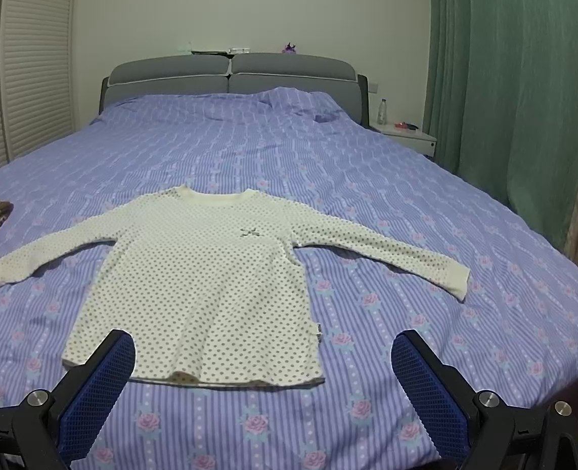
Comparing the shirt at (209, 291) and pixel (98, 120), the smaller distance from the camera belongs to the shirt at (209, 291).
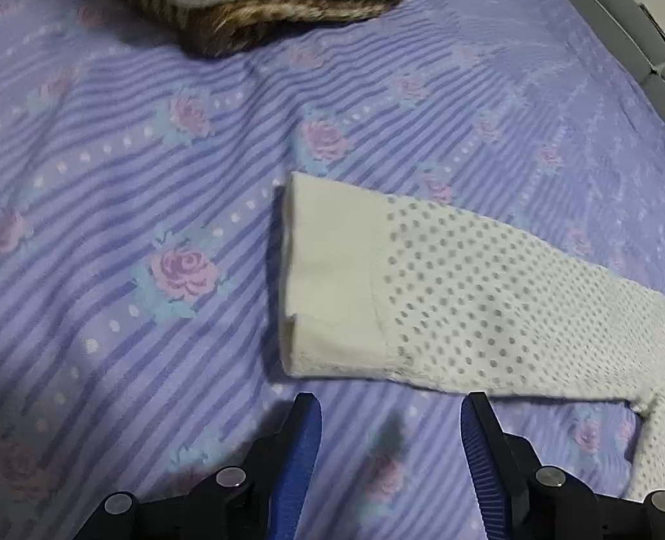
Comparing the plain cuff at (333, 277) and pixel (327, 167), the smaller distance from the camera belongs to the plain cuff at (333, 277).
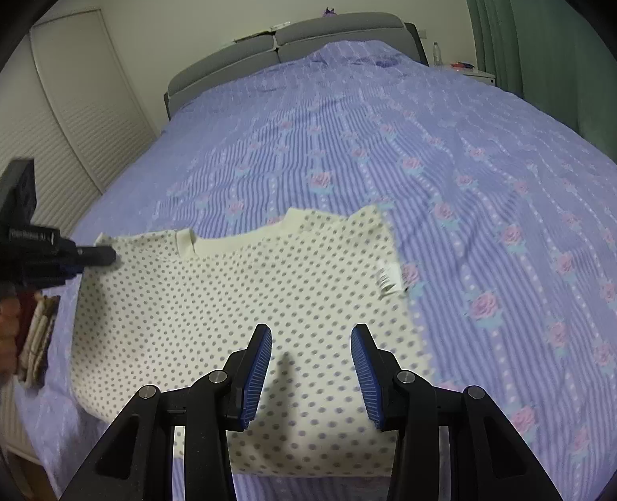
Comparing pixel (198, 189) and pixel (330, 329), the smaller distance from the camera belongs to pixel (330, 329).
